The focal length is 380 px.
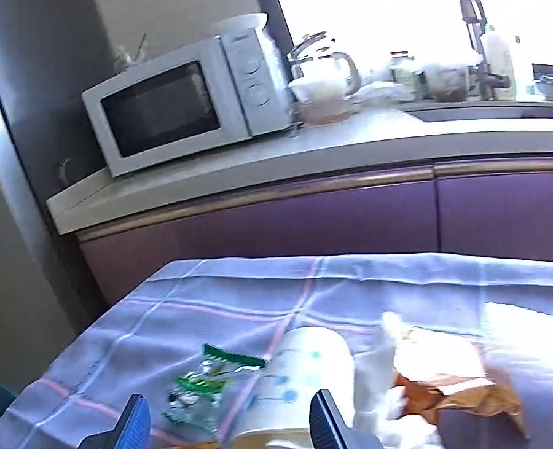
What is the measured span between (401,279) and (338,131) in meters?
0.47

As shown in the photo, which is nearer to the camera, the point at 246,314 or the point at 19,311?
the point at 246,314

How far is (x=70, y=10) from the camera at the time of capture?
896mm

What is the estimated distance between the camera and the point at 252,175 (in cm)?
64.4

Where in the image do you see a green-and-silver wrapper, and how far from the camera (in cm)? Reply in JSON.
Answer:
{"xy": [207, 382], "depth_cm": 24.5}

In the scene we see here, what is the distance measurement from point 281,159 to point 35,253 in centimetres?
52.6

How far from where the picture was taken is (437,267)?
0.34 metres

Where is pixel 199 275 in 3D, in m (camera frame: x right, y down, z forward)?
(-0.093, 0.061, 0.445)

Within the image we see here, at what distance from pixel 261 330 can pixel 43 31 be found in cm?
97.2

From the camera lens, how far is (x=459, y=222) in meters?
0.61

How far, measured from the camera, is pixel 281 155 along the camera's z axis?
0.63m

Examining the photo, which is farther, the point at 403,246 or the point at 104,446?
the point at 403,246

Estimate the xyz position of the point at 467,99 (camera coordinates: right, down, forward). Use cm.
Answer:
(56.3, -39.5, 97.3)

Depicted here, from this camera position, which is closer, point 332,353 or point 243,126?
point 332,353

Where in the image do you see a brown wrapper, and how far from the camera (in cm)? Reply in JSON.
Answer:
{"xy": [459, 382], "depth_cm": 17.8}

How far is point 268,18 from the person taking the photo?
1114mm

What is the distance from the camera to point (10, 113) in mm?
649

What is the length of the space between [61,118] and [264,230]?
23.83 inches

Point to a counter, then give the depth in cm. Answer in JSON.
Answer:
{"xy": [410, 142], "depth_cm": 58.6}

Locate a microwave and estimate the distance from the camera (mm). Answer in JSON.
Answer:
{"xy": [182, 105], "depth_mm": 812}

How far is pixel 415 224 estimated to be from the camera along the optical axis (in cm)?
62.9
